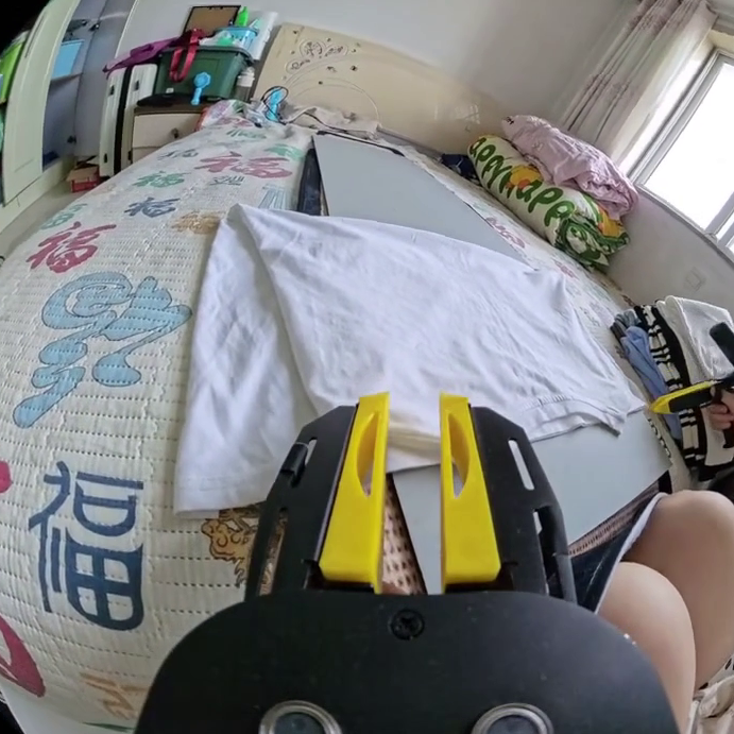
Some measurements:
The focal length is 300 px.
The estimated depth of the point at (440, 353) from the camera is 1.3 feet.
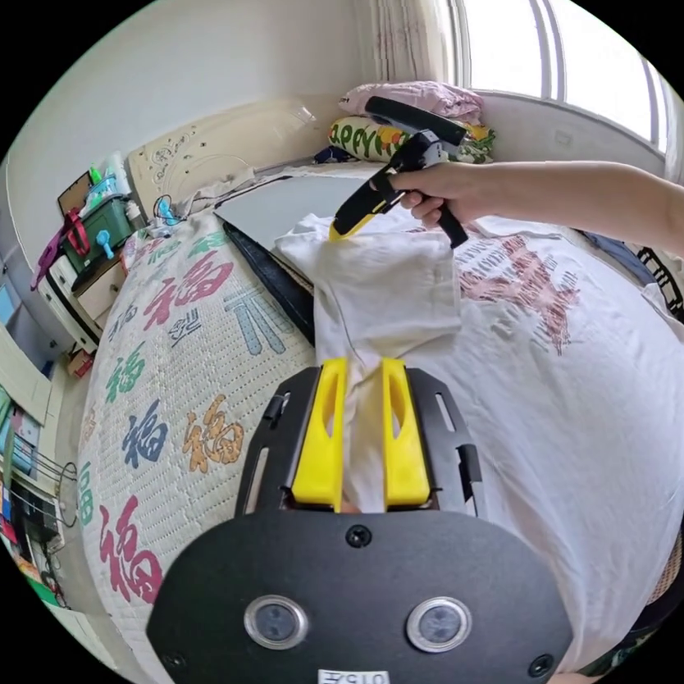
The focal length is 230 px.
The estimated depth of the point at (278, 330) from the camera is 1.2 feet.
